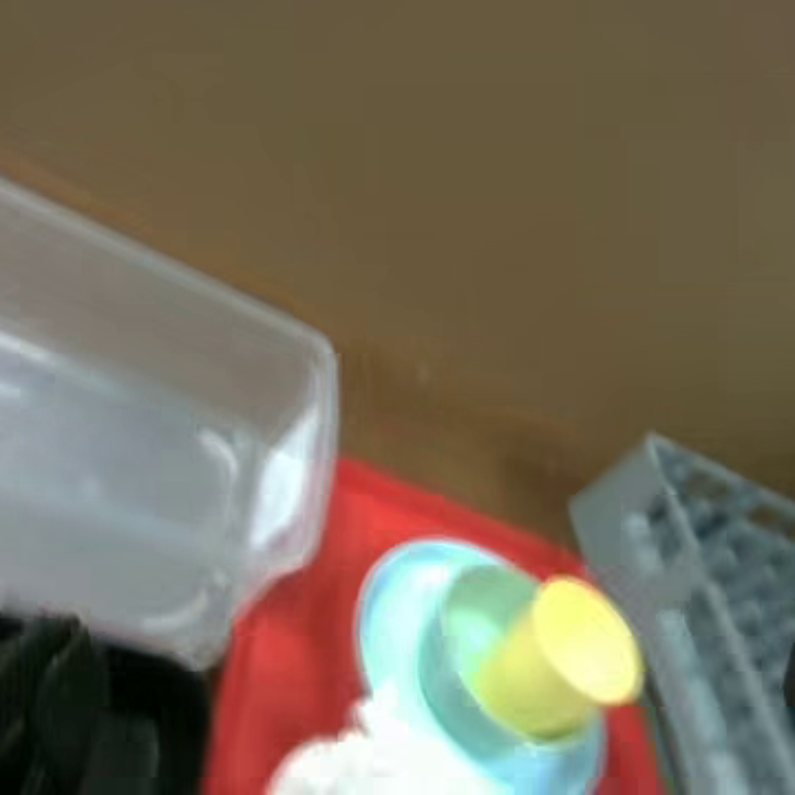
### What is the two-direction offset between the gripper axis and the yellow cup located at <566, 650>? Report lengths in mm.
Move 68 millimetres to the right and 228 millimetres down.

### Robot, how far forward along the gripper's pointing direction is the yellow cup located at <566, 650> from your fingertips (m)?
I'd say 0.226 metres.

